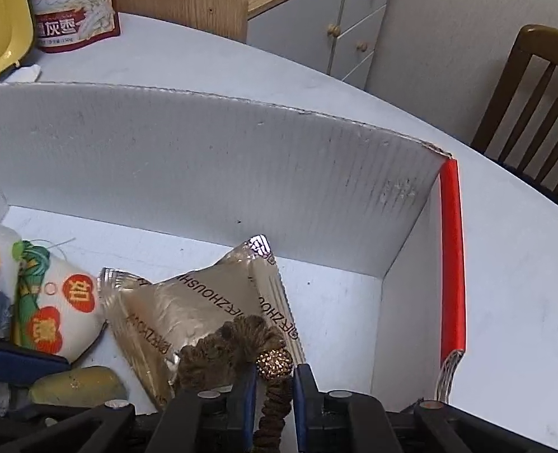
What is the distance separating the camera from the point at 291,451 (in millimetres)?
193

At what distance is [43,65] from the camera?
0.39 metres

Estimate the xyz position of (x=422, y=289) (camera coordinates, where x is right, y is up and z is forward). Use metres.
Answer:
(0.062, -0.026, 0.172)

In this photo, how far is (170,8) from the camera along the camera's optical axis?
45.6cm

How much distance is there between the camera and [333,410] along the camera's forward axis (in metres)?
0.10

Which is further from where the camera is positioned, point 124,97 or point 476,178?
point 476,178

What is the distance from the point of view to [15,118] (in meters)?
0.20

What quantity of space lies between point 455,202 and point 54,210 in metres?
0.25

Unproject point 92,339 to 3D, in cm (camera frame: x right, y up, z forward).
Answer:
(-9.9, -5.8, 20.1)

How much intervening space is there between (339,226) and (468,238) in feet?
0.42

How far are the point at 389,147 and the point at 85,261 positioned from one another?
19.5cm

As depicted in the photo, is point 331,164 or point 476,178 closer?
point 331,164

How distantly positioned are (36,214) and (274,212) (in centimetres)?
17.6

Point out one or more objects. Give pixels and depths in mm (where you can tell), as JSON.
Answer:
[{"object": "brown hair tie", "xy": [223, 349]}, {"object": "cabinet", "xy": [334, 14], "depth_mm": 650}]

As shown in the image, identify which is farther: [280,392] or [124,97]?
[124,97]

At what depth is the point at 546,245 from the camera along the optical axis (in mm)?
301

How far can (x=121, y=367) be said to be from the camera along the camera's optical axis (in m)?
0.21

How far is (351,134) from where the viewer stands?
18.3 cm
